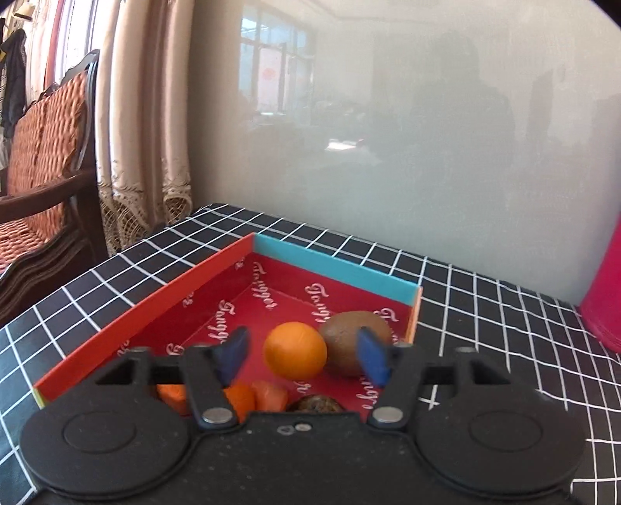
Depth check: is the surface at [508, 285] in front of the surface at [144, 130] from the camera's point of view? yes
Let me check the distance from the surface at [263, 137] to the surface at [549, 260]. The vector from the surface at [263, 137] to the surface at [549, 260] has a length of 0.520 meters.
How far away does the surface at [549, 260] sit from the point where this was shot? The surface at [549, 260] is at a depth of 0.327 meters.
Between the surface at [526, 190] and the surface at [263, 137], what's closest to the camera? Between the surface at [263, 137] and the surface at [526, 190], the nearer to the camera turns out to be the surface at [526, 190].
